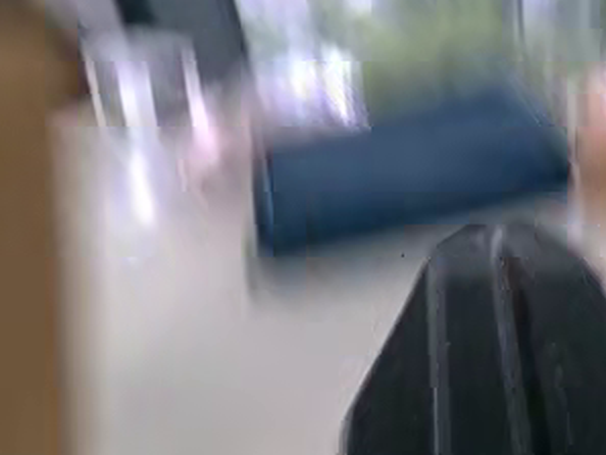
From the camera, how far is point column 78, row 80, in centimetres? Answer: 20.8 cm.
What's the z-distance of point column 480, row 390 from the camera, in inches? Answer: 2.6 in.
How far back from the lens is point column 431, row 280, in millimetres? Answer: 78 mm.
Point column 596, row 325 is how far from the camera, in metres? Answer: 0.069 m.
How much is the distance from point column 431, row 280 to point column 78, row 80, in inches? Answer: 6.0 in.
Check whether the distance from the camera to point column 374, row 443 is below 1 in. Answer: No.
